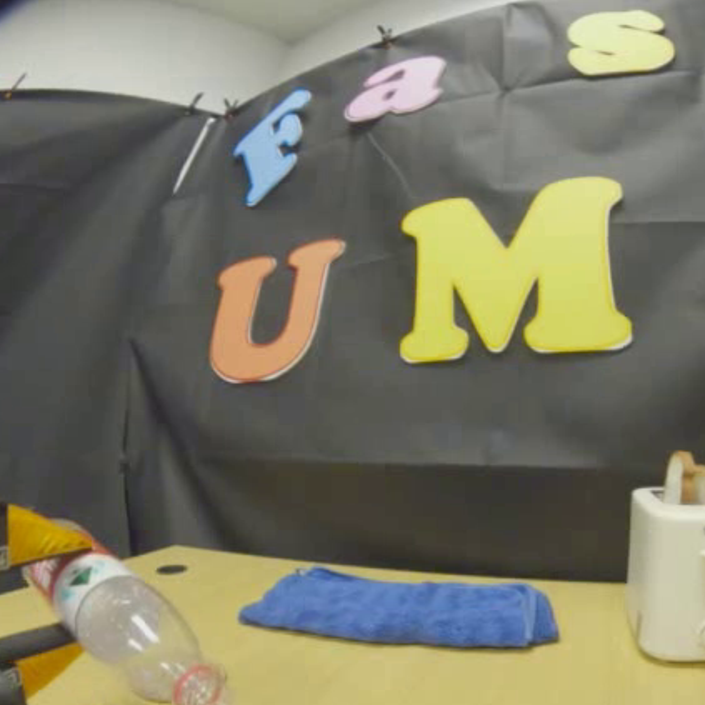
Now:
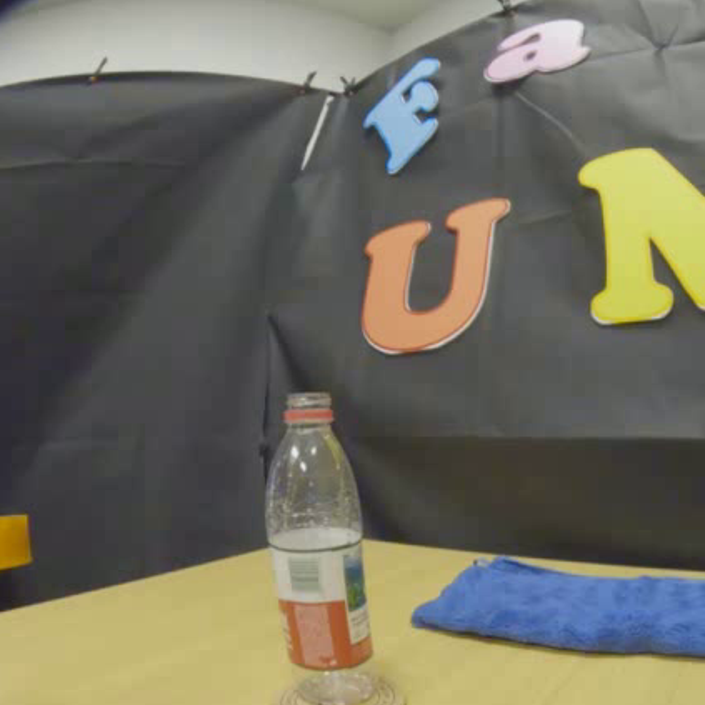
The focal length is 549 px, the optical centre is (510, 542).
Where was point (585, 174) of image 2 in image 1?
[408, 222]
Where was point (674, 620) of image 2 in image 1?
[438, 618]
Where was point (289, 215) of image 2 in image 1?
[156, 239]
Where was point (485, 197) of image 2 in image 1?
[325, 237]
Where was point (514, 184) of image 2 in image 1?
[351, 225]
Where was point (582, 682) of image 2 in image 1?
[359, 668]
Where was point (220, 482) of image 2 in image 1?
[85, 497]
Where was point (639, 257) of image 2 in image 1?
[442, 302]
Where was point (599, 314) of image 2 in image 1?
[406, 353]
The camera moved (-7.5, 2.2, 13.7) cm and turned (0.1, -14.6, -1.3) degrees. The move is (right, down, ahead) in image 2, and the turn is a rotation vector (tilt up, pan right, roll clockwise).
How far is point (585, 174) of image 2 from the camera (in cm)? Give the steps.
Same point in image 1: (408, 222)
Lens distortion: too large to triangulate
Depth ≈ 67.9 cm
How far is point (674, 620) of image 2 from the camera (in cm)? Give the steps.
Same point in image 1: (438, 618)
Lens distortion: too large to triangulate
Depth ≈ 43.3 cm
